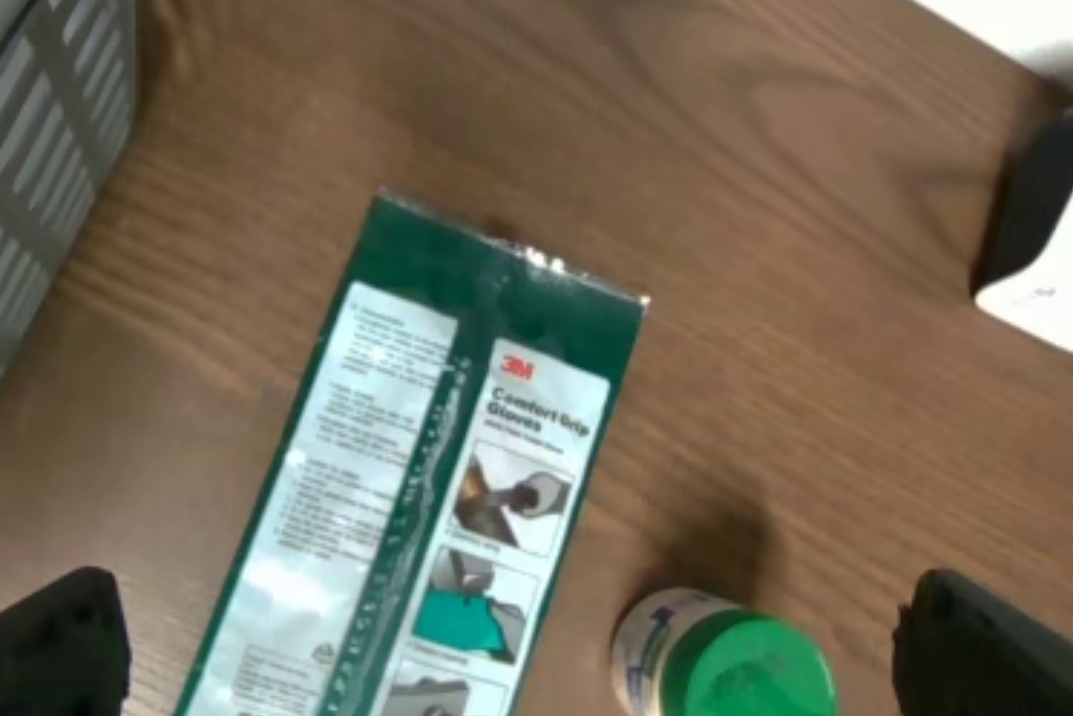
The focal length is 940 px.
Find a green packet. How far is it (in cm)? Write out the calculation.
Position in the image: (346, 703)
Edge pixels: (261, 496), (549, 605)
Size in pixels = √((549 − 261)² + (605 − 496)²) = 308 px
True size ≈ 13.5 cm
Distance = focal length × true size ÷ size in pixels = 940 × 13.5 ÷ 308 = 41.2 cm
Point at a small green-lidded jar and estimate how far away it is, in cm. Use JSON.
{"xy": [723, 685], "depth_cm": 35.8}
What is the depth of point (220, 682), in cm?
37.8
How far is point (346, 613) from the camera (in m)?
0.39
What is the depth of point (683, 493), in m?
0.45
